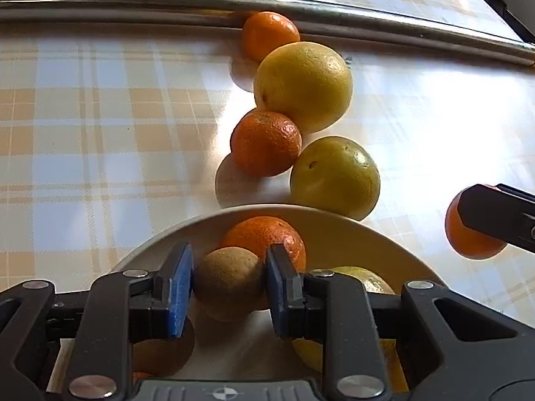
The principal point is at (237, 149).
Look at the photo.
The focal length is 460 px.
Taking the camera as the origin, where is the small orange mandarin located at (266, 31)? Express it as x, y, z in cm along x forward, y right, z down. Answer: (30.3, 2.8, -7.9)
